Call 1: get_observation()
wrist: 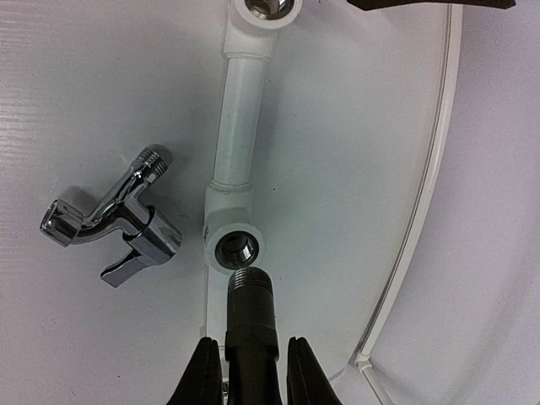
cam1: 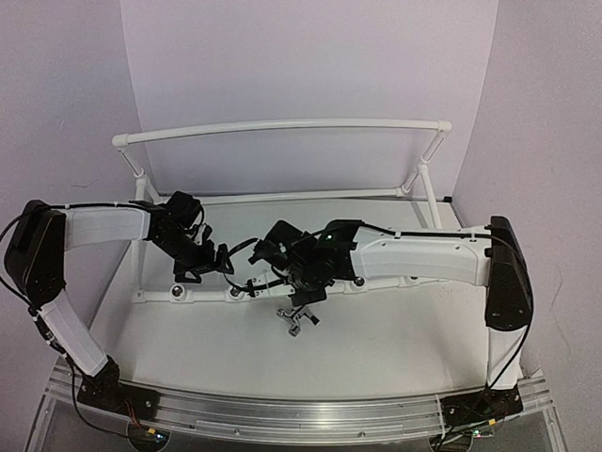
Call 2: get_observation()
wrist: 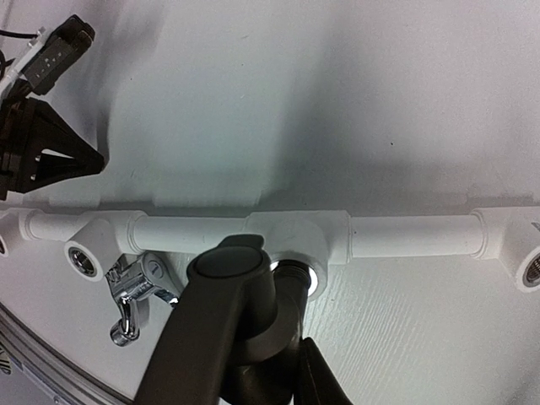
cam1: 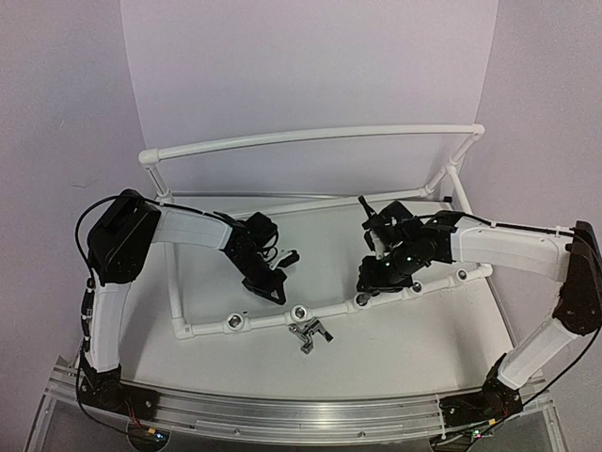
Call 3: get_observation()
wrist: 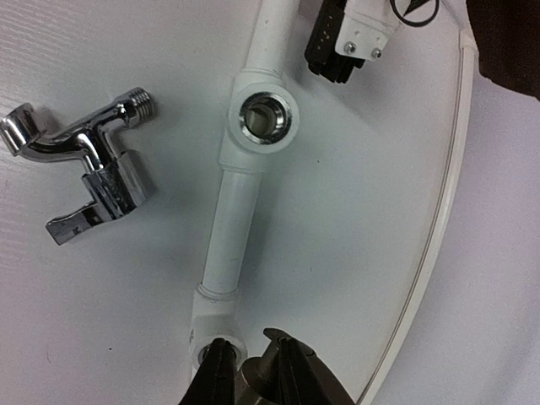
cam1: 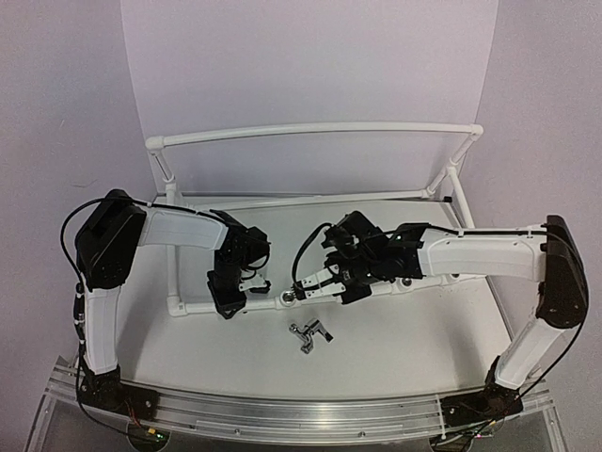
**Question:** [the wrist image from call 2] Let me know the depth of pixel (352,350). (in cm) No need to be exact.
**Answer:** approximately 20 cm

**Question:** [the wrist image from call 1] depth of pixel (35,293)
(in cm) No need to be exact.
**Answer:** approximately 15 cm

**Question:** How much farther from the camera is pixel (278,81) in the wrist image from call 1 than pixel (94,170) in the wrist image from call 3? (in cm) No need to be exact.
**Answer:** 9 cm

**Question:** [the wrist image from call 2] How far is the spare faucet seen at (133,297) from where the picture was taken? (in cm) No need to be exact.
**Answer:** approximately 21 cm

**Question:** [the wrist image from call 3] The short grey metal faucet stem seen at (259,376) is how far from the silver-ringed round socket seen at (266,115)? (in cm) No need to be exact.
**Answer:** approximately 12 cm

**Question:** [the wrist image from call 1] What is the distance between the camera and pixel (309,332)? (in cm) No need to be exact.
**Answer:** approximately 40 cm

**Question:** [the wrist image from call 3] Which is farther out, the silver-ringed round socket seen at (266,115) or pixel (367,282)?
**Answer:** pixel (367,282)

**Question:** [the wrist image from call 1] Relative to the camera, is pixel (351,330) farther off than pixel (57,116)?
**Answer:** yes

